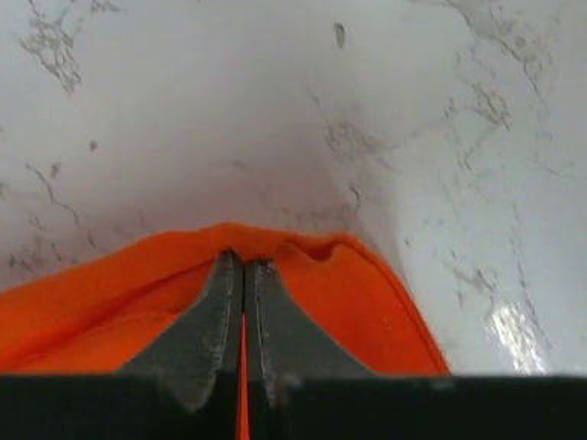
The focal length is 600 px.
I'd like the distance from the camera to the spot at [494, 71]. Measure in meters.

0.273 m

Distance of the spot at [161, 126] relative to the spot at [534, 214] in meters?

0.184 m

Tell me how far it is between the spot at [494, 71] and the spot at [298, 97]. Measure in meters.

0.091 m

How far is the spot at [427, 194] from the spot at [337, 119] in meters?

0.055 m

